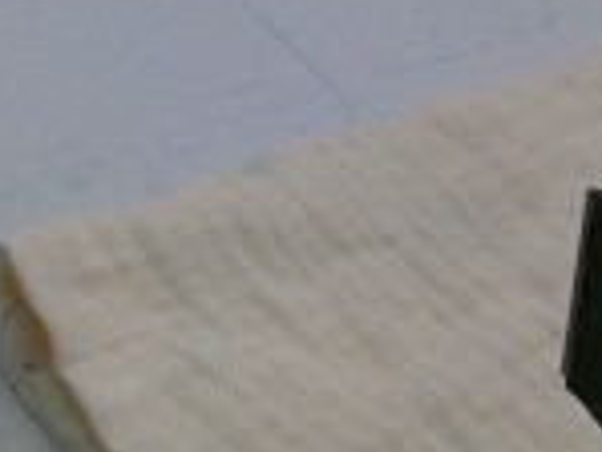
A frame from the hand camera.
Tell me the distance from the viewpoint to the spot at [406, 98].
A: 282 mm B: 593 mm C: 1249 mm
=> A: 282 mm
Do you think the spot at [325, 377] or the spot at [555, 179] is closer to the camera?
A: the spot at [325, 377] B: the spot at [555, 179]
=> A: the spot at [325, 377]
Can you estimate how far the spot at [555, 179] is from the spot at [292, 207]?
A: 90 mm B: 133 mm
=> A: 90 mm
